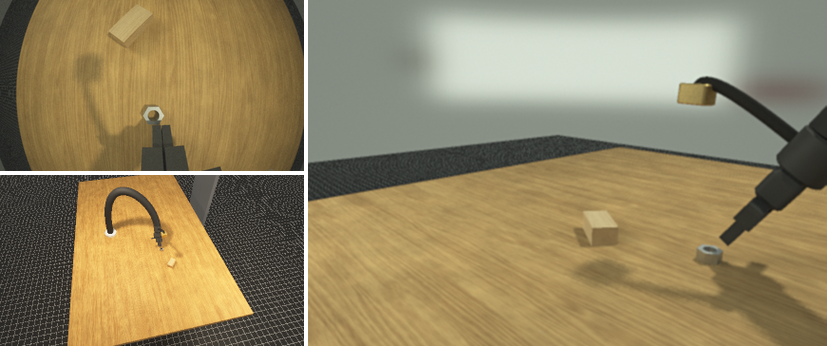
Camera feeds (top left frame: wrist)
For this photo, is the spot at pixel <249, 18> or the block at <131, 25> closer to the camera? The block at <131, 25>
What's the distance between the block at <131, 25> and the nut at <153, 120>? Answer in cm. Approx. 14.3 cm
Say the depth of the spot at pixel <106, 0>. Answer in cm. Approx. 18.8 cm
From where this photo was taken, how far away is the spot at pixel <231, 94>? Answer in cm. Approx. 17.6 cm
Looking at this photo, what's the depth of the nut at <153, 120>? Answer in cm. Approx. 16.5 cm
Distance from the spot at pixel <249, 18> to the spot at pixel <250, 154>? Answer in cm. Approx. 31.9 cm
what depth is the spot at pixel <250, 154> at
Answer in cm. Approx. 16.8 cm
From where this photo was taken, how far away is the spot at pixel <263, 13>? Answer in cm. Approx. 18.7 cm
